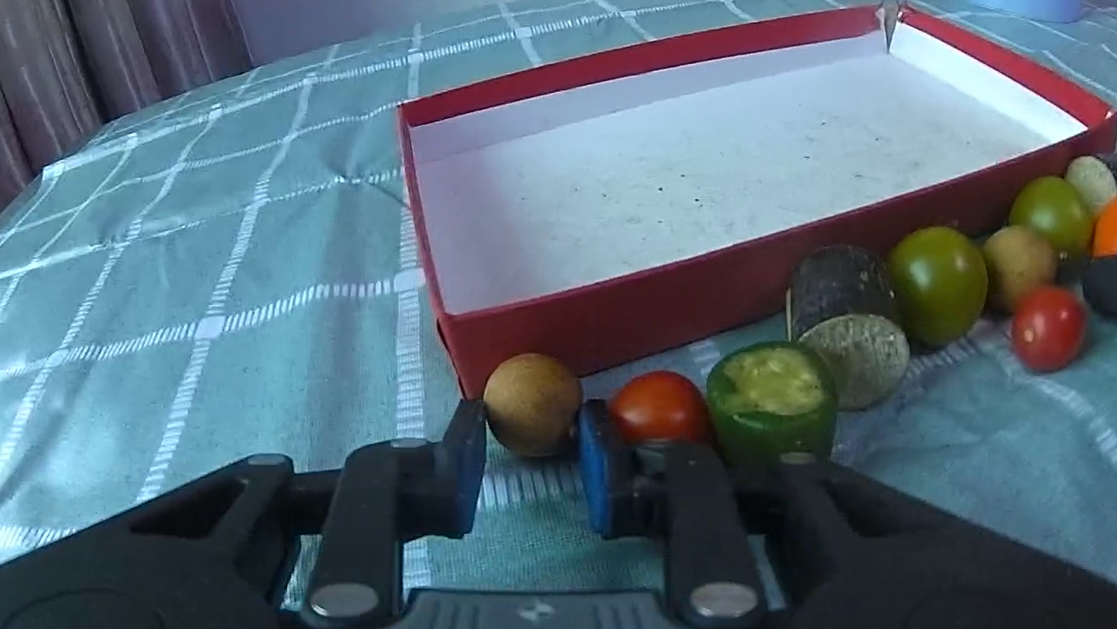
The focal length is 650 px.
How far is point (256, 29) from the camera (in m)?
1.23
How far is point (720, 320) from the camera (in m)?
0.19
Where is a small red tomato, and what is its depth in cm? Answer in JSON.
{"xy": [1048, 324], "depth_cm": 14.4}
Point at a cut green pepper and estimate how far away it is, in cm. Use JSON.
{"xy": [772, 399], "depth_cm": 13.5}
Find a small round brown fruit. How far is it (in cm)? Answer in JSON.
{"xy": [532, 395], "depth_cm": 14.5}
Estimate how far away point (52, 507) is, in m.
0.17
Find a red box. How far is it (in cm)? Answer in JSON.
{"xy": [614, 207], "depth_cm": 26.2}
